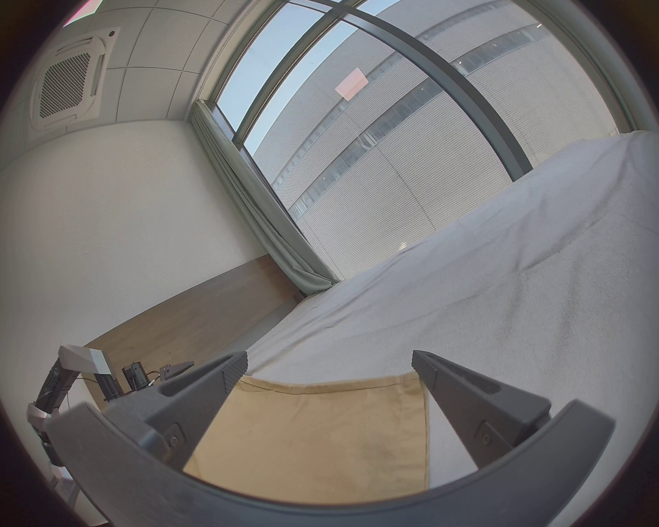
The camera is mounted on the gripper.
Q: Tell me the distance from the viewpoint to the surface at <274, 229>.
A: 1.264 meters
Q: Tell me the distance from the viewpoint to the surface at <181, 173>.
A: 1.149 meters
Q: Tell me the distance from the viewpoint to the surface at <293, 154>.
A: 1.169 meters
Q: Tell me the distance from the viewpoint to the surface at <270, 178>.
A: 1.330 meters
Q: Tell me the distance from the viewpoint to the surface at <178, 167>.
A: 1.148 meters
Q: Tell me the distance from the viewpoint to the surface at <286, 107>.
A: 1.074 meters
